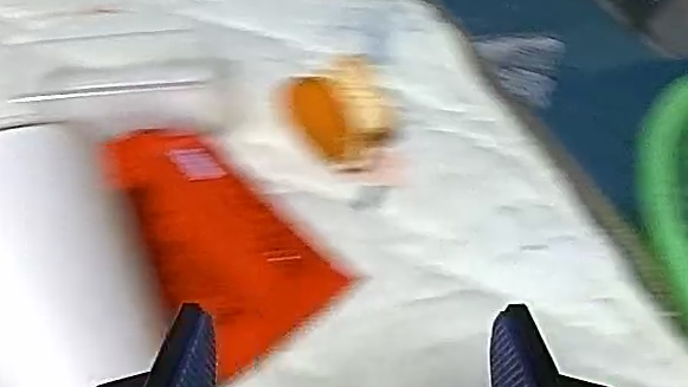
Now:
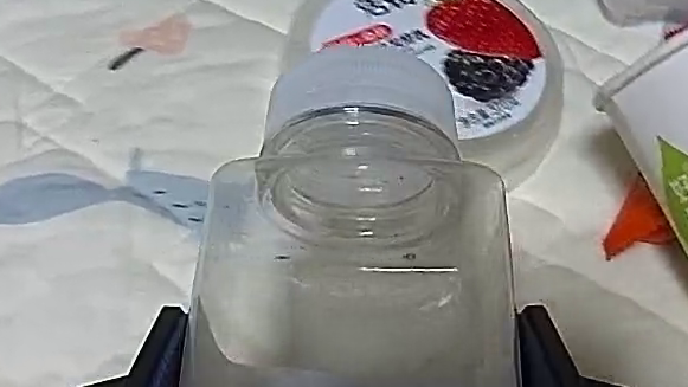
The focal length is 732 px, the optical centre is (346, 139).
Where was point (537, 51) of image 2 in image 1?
out of view
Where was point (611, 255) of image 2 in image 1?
out of view
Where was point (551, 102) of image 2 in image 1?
out of view
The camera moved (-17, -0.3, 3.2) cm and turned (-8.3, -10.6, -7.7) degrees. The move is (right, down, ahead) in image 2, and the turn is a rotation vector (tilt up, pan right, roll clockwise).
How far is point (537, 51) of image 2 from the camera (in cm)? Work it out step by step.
Match in image 1: out of view, so can't triangulate
Depth by eye ≈ 23.0 cm
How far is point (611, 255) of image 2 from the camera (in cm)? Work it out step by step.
Match in image 1: out of view, so can't triangulate
Depth by eye ≈ 20.2 cm
